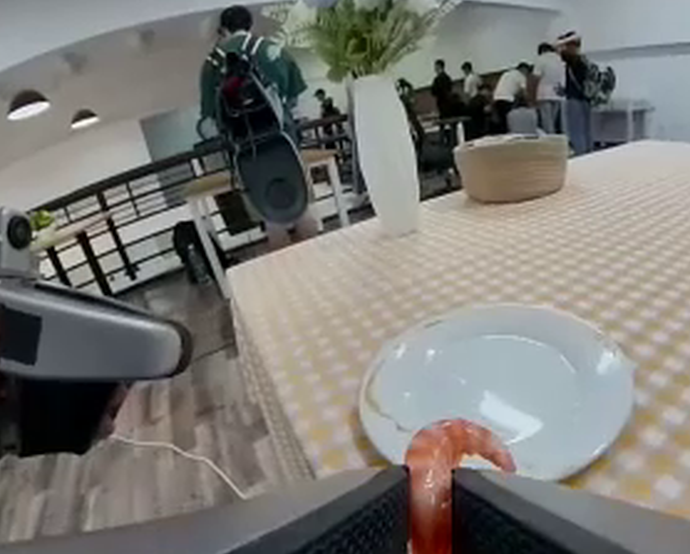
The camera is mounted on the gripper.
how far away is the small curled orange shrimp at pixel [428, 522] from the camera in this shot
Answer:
93 millimetres
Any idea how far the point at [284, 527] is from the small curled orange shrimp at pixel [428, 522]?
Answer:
47 millimetres
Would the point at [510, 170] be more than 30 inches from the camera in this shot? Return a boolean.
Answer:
false
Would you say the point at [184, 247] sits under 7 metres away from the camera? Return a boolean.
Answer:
true
